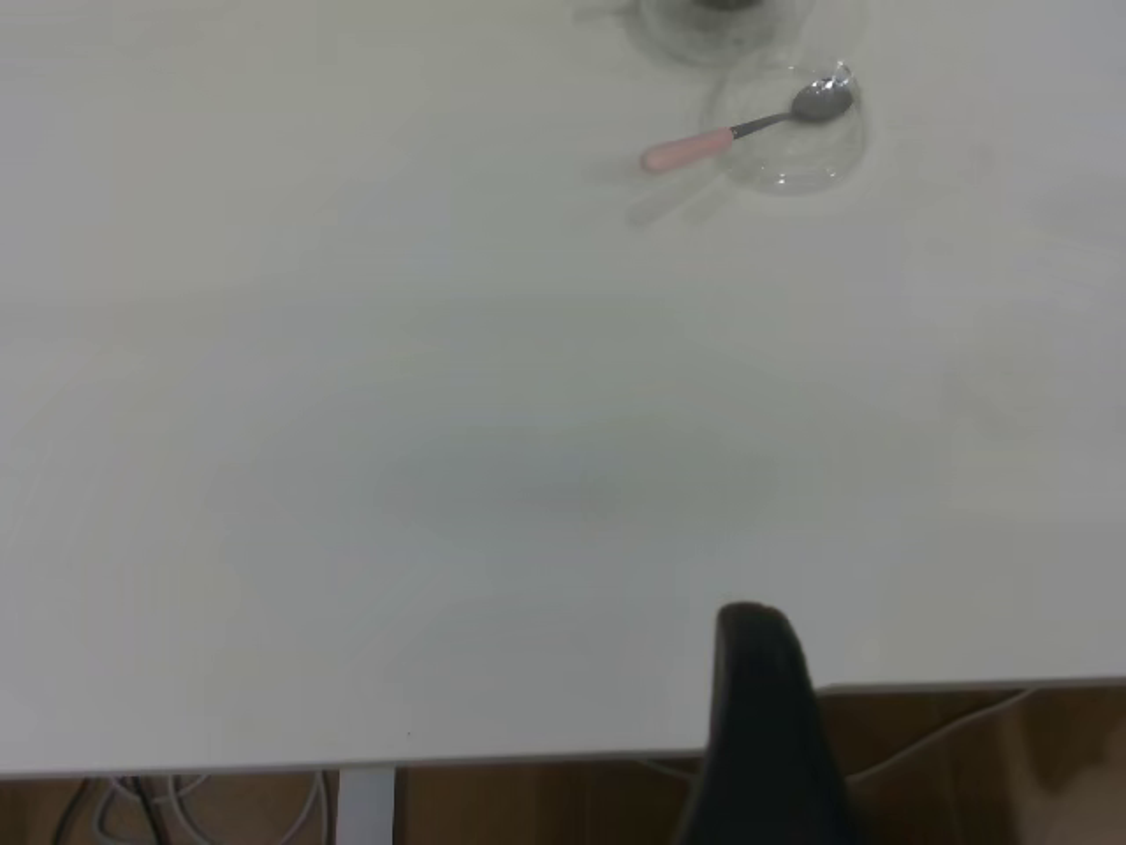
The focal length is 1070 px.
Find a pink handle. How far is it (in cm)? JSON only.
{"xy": [665, 157], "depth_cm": 57.4}
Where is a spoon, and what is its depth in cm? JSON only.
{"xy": [822, 101], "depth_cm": 59.0}
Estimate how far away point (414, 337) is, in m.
0.529
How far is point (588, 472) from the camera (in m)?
0.500
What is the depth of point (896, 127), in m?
0.586
